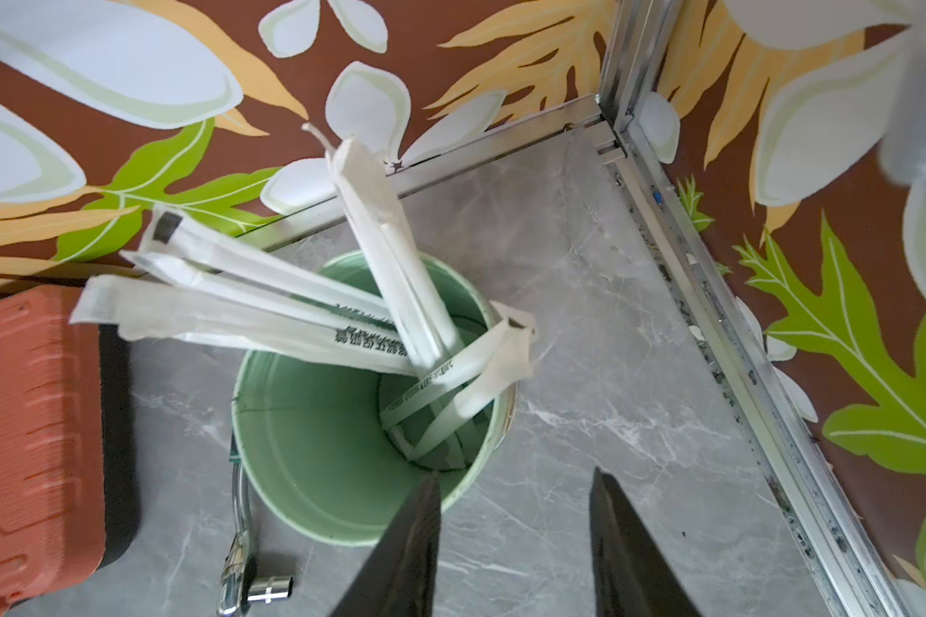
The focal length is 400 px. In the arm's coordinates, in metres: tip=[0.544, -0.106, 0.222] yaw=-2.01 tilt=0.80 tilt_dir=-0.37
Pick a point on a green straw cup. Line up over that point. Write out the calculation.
Green straw cup: pixel (330, 475)
Spot straight below the gripper: (524, 448)
Error right in the image: about -0.088 m
Error up in the image: about -0.006 m
Image right, in the arm's axes = (cos(yaw), sin(yaw)) = (cos(-2.01), sin(-2.01)) = (-0.425, -0.905)
Image up, in the arm's axes = (-sin(yaw), cos(yaw)) = (0.905, -0.425)
Move = error right * image right + error up * image up = -0.088 * (-0.425, -0.905) + (-0.006) * (0.905, -0.425) = (0.032, 0.082) m
Target = tip + move = (0.544, -0.106) + (0.032, 0.082) = (0.576, -0.024) m
Length of the move = sqrt(0.032^2 + 0.082^2) = 0.088 m
Lined up already (within 0.02 m)? 0.088 >= 0.02, so no
